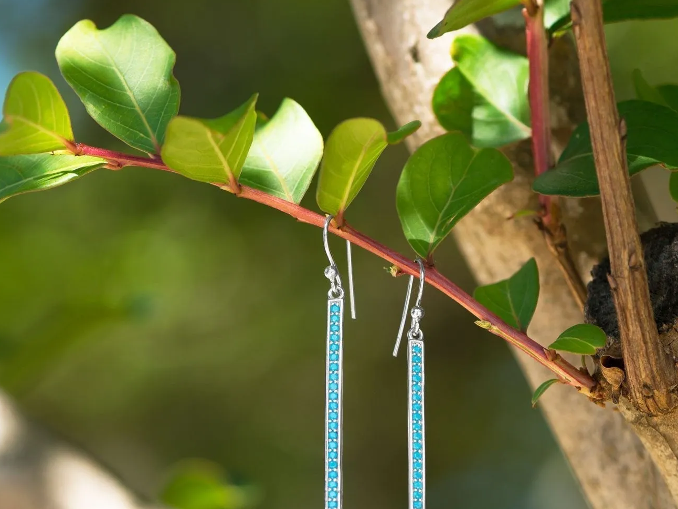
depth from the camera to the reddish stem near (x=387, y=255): 19 cm.
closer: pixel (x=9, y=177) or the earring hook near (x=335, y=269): Pixel (x=9, y=177).
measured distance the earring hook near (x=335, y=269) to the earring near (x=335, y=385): 2 cm.
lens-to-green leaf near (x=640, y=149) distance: 20 cm.
